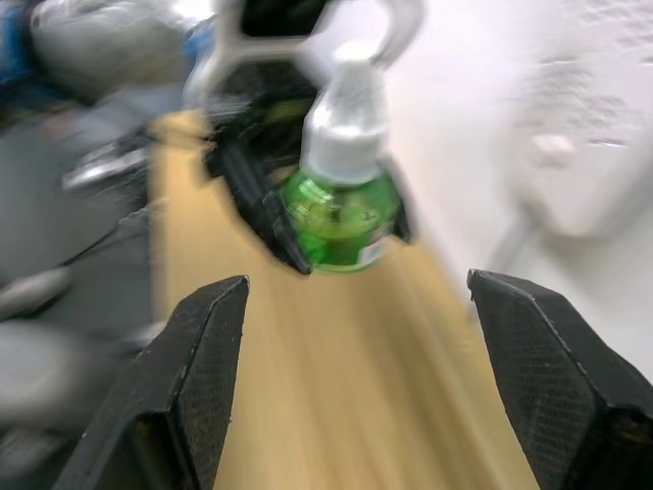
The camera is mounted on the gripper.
1. Give me the depth of pixel x=333, y=131.
Pixel x=333, y=131 sits about 13.6 centimeters away.
2. Need depth of pixel x=193, y=351 from the camera.
6.7 centimeters from the camera.
3. Has pixel x=243, y=138 got more than 43 centimeters of space between it and the camera? Answer yes or no.
No
4. Work out whether pixel x=183, y=334 or pixel x=279, y=86 is the more distant one.
Pixel x=279, y=86 is further.
5. depth from camera for pixel x=511, y=385
Its depth is about 8.2 centimeters.
6. For this image, determine the depth of pixel x=492, y=319.
It's 9.3 centimeters away.
